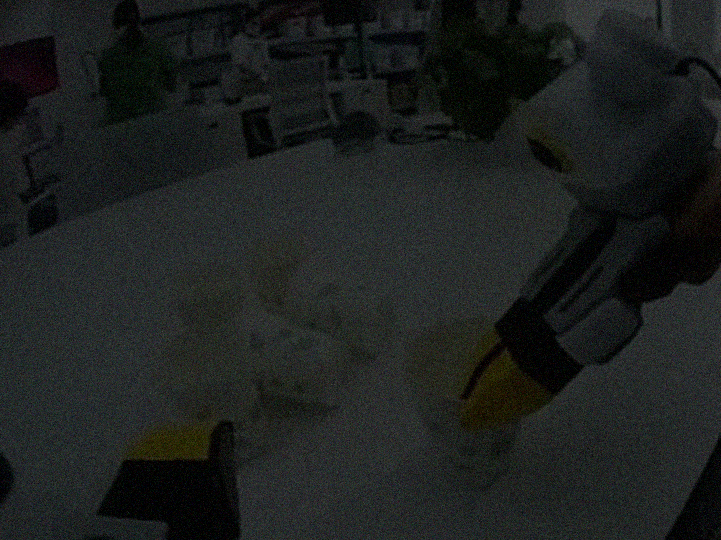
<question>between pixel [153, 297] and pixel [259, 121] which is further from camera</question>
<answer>pixel [259, 121]</answer>
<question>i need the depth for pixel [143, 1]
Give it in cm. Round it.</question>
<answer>420</answer>
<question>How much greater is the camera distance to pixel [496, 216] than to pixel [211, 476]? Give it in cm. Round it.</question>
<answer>55</answer>
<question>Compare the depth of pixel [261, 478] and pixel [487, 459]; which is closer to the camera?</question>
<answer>pixel [487, 459]</answer>
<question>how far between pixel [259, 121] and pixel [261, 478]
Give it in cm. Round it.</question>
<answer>313</answer>
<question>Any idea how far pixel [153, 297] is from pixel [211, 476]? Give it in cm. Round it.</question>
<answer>55</answer>
